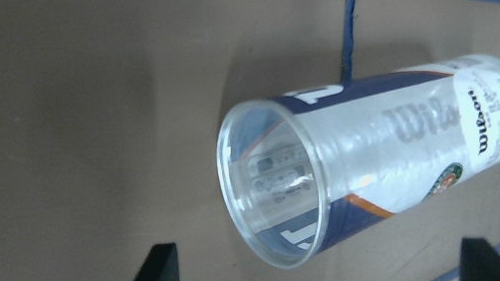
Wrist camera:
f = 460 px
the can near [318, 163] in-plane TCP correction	right 3 mm; up 24 mm
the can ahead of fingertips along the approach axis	26 mm
